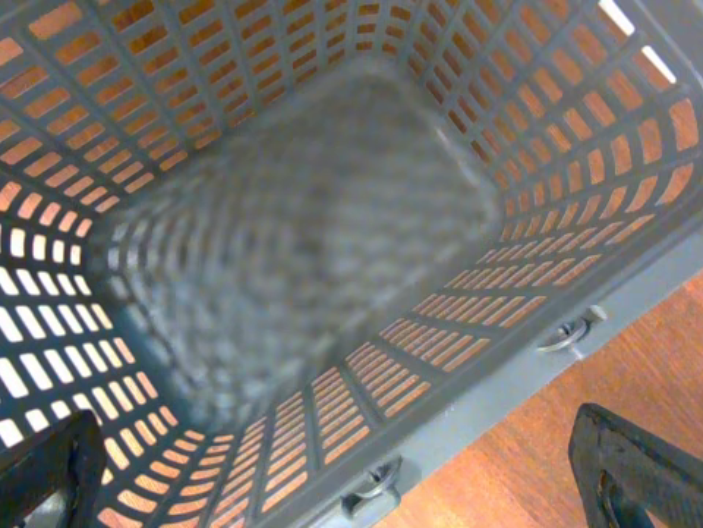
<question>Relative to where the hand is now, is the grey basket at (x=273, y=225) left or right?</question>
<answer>left</answer>
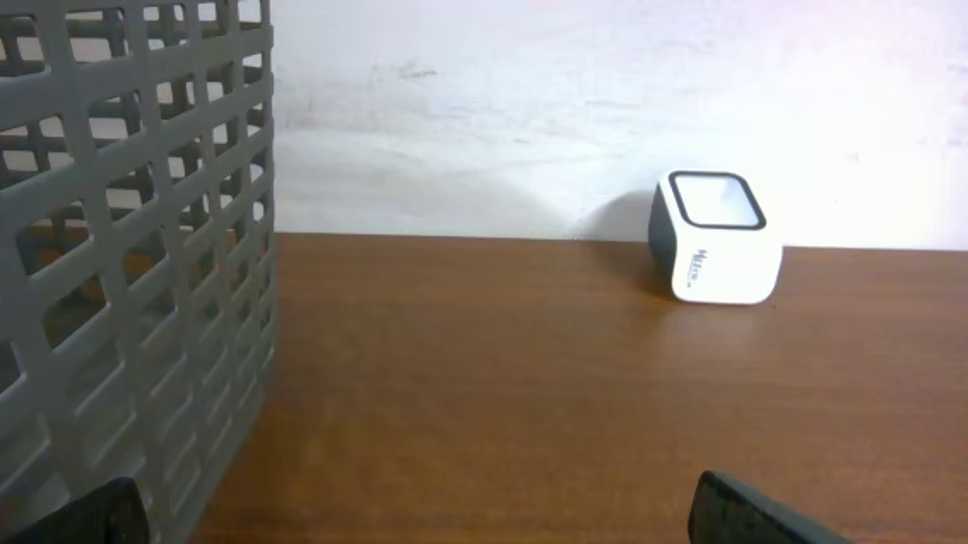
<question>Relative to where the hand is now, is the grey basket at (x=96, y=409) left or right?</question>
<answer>left</answer>
